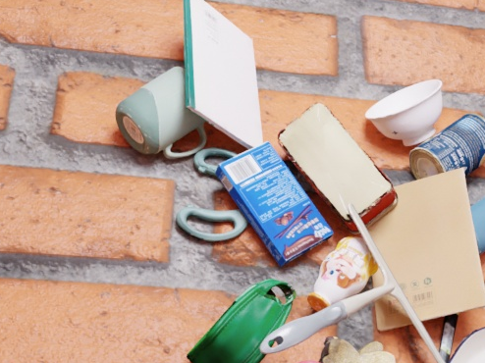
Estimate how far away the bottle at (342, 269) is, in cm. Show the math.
Endpoints: (307, 299), (377, 266)
Actual size: about 9.9 cm
Size in pixels = sqrt((377 - 307)^2 + (299 - 266)^2) = 77 px
Focal length: about 900 px
Distance = focal length * actual size / size in pixels = 900 * 9.9 / 77 = 115.7 cm
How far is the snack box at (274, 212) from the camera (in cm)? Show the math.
Endpoints: (239, 153), (307, 250)
Actual size: about 15.7 cm
Size in pixels = sqrt((307 - 239)^2 + (250 - 153)^2) = 118 px
Distance = focal length * actual size / size in pixels = 900 * 15.7 / 118 = 119.7 cm
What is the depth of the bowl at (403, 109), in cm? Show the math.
Endpoints: (365, 113), (440, 113)
Actual size: about 10.9 cm
Size in pixels = 440 - 365 = 75 px
Distance = focal length * actual size / size in pixels = 900 * 10.9 / 75 = 130.8 cm
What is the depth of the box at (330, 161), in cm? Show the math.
Endpoints: (296, 118), (380, 217)
Actual size: about 17.5 cm
Size in pixels = sqrt((380 - 296)^2 + (217 - 118)^2) = 130 px
Distance = focal length * actual size / size in pixels = 900 * 17.5 / 130 = 121.2 cm
